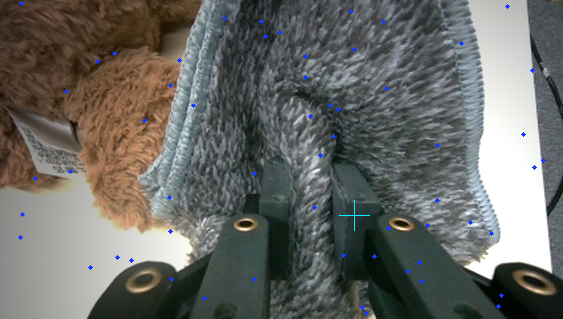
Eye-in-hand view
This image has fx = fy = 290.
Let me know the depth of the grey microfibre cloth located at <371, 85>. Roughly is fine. 9 centimetres
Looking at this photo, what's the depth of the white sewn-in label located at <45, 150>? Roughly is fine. 18 centimetres
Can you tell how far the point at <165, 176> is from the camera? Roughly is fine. 10 centimetres
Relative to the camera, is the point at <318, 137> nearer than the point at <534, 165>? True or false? true
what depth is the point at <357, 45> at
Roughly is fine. 8 centimetres
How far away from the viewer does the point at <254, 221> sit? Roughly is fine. 7 centimetres
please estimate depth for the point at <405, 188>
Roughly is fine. 10 centimetres
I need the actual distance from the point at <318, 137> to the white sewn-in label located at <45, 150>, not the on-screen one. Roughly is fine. 18 centimetres
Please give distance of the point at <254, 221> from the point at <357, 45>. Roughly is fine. 6 centimetres
